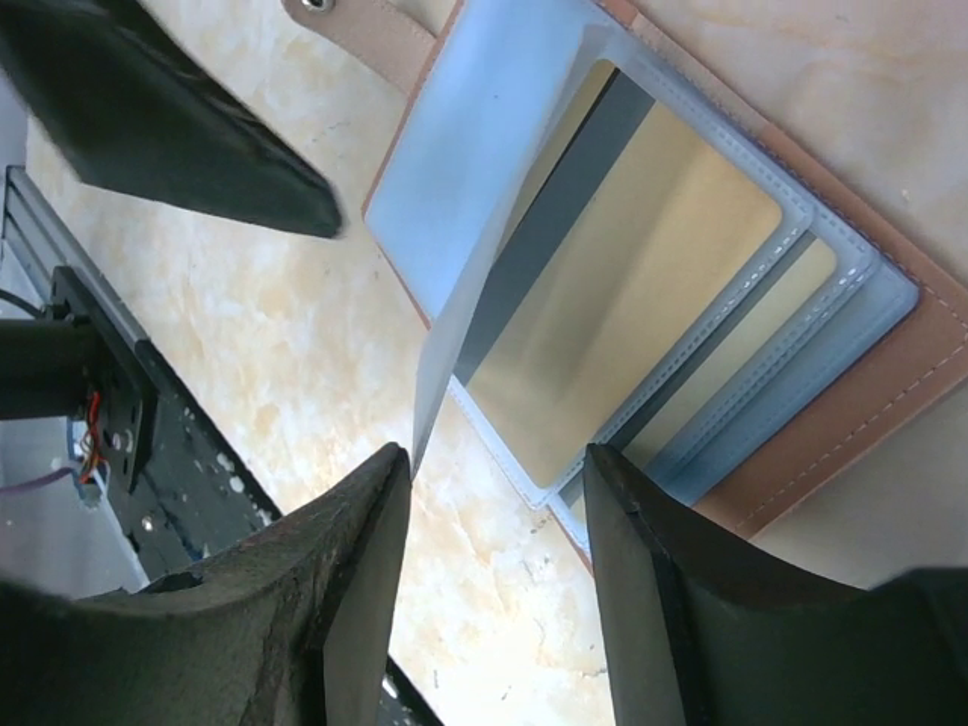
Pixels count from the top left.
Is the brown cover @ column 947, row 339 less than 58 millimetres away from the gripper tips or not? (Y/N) N.
